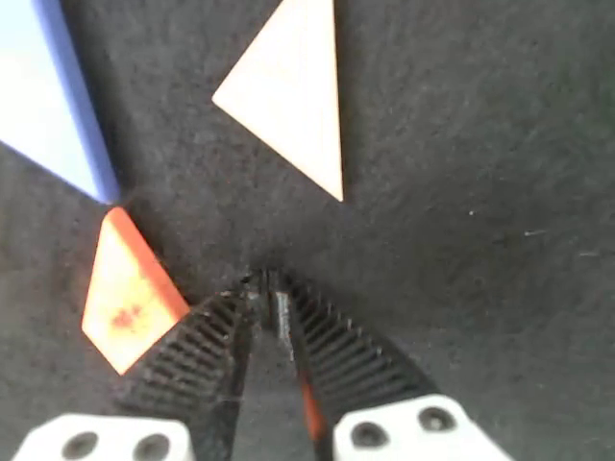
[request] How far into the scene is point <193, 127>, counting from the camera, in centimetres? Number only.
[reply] 9.8
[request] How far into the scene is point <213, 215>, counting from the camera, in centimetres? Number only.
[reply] 10.8
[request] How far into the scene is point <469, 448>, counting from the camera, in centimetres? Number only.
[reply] 7.1
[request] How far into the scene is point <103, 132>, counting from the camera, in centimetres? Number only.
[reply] 9.9
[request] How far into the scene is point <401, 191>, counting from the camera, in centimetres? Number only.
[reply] 10.4
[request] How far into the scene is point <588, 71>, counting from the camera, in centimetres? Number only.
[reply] 9.1
